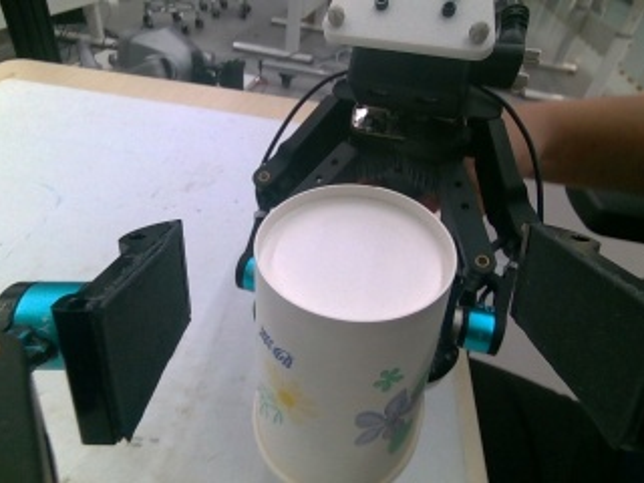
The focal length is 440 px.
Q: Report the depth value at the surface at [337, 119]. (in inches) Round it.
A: Approx. 8 inches
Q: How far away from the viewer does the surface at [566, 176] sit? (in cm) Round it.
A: Approx. 28 centimetres
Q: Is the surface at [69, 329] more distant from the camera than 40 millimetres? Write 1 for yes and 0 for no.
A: 1
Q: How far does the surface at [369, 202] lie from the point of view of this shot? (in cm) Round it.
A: Approx. 14 centimetres
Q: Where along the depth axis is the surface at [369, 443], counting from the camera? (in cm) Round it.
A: Approx. 13 centimetres
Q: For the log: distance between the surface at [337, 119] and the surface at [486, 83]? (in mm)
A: Approx. 62 millimetres
